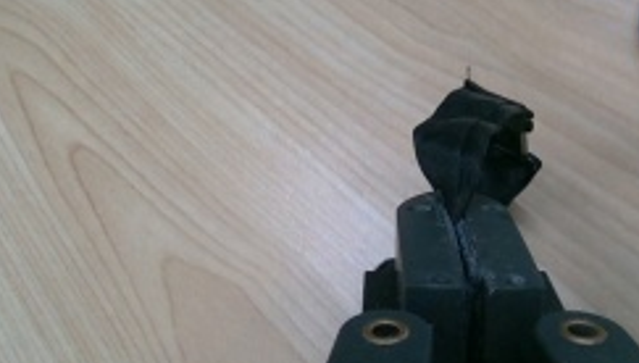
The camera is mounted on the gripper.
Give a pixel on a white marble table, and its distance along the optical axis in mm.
not in this picture
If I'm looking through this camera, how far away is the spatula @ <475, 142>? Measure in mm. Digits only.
no spatula in view
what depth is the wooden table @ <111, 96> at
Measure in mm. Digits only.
212
